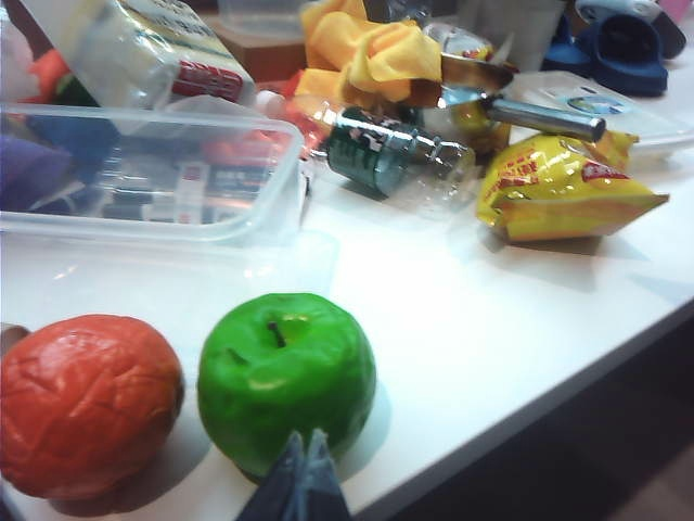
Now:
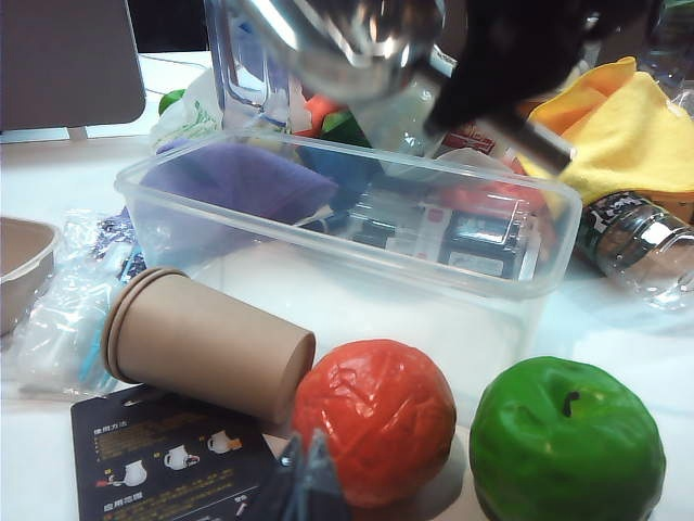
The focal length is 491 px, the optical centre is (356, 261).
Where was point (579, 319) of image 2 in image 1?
[341, 252]
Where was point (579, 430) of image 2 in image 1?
[280, 358]
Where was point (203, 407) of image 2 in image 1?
out of view
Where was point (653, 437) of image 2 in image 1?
[353, 347]
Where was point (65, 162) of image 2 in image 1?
out of view
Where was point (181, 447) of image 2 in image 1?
out of view
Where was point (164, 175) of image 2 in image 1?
out of view
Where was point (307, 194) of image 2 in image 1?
[28, 171]
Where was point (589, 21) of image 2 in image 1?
out of view
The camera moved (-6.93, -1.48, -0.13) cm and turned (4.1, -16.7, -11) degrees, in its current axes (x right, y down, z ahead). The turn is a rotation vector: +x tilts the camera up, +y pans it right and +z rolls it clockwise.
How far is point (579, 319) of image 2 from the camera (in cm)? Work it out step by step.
Match in image 1: (341, 252)
Lens distortion: small
With the camera's turn undone = (341, 252) rotated by (-4.1, 16.7, 11) degrees = (485, 299)
Parallax in x = 485 - 579 = -94 px
Pixels from centre = 485 - 356 = 129 px
Depth = (focal length × move right - pixels from centre × move ahead) / parallax = (491 × (-6.93) - 129 × (-0.13)) / (-94) = (-3402.63 - (-16.77)) / (-94) = -3385.86 / (-94) = 36.0 cm
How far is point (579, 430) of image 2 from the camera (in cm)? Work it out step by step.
Match in image 1: (280, 358)
Lens distortion: small
With the camera's turn undone = (280, 358) rotated by (-4.1, 16.7, 11) degrees = (402, 391)
Parallax in x = 402 - 579 = -177 px
Pixels from centre = 402 - 356 = 46 px
Depth = (focal length × move right - pixels from centre × move ahead) / parallax = (491 × (-6.93) - 46 × (-0.13)) / (-177) = (-3402.63 - (-5.98)) / (-177) = -3396.65 / (-177) = 19.2 cm
